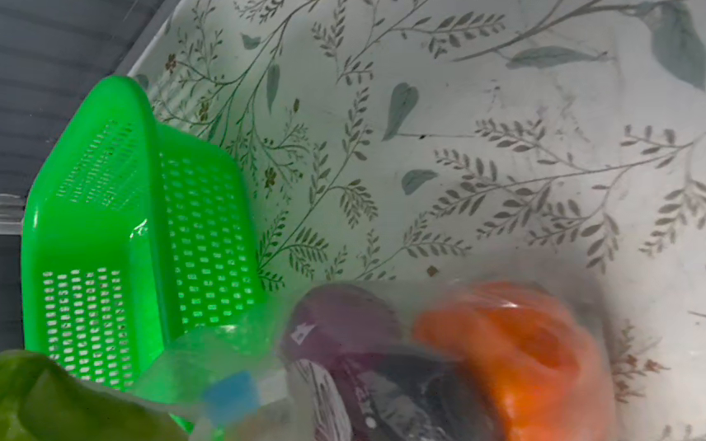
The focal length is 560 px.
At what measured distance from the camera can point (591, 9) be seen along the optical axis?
24.6 cm

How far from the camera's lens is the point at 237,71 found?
42.3cm

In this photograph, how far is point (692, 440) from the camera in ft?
0.701

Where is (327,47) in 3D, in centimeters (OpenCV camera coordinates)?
(-1.9, -10.2, 35.5)

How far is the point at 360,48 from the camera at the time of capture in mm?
335

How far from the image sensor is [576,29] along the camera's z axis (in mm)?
249

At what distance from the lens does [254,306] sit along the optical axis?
1.242ft

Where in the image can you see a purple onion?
(336, 318)

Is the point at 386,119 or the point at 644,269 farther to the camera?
the point at 386,119

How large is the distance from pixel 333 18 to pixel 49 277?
0.351 meters

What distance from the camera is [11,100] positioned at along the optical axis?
0.625 metres

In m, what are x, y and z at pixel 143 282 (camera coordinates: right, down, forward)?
(-0.205, 0.056, 0.516)

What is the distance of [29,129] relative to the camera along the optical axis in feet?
2.273

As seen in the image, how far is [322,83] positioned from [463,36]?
4.01 inches

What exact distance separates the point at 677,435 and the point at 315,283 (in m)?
0.204

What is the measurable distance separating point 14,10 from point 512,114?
1.591ft

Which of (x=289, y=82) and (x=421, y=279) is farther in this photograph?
(x=289, y=82)

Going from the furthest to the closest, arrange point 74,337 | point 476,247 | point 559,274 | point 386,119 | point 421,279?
point 74,337
point 386,119
point 421,279
point 476,247
point 559,274
